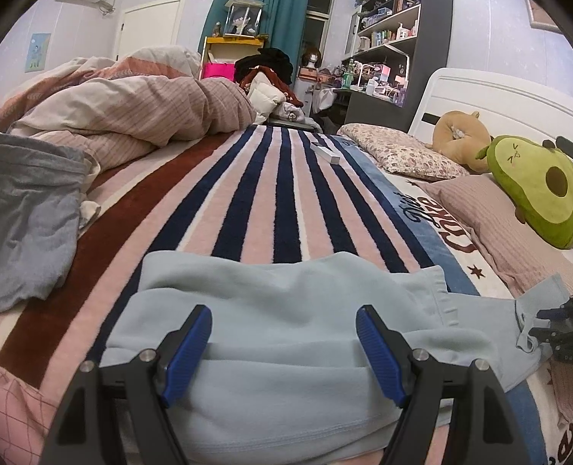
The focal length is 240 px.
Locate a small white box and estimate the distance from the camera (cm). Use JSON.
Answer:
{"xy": [324, 153], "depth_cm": 65.3}

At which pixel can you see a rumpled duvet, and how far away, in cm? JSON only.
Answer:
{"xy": [126, 107], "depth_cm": 34.7}

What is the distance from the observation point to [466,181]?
0.472 metres

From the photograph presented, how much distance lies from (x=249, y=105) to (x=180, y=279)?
81.0cm

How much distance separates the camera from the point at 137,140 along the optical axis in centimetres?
42.1

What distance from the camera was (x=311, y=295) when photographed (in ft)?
0.594

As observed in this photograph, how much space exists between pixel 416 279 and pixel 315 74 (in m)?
2.756

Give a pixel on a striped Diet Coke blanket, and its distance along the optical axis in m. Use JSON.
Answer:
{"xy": [256, 187], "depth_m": 0.394}

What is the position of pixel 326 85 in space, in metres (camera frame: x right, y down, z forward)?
(0.422, -1.566, 2.105)

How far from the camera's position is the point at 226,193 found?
1.168ft

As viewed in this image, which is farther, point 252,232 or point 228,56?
point 228,56

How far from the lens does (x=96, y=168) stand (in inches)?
11.10

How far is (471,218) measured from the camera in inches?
15.47

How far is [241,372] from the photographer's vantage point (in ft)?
0.354

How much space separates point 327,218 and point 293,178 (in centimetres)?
15.7

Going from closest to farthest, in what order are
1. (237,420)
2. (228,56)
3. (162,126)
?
(237,420) < (162,126) < (228,56)

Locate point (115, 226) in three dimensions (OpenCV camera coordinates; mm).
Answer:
(-212, -11, 234)

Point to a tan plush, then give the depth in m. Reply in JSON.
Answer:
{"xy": [461, 138], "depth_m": 0.677}

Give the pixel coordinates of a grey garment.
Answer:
(23,218)

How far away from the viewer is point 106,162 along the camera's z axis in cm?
34.2

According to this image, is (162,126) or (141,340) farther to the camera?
(162,126)

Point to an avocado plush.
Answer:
(538, 191)

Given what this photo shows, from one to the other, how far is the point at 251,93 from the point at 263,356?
5.863ft
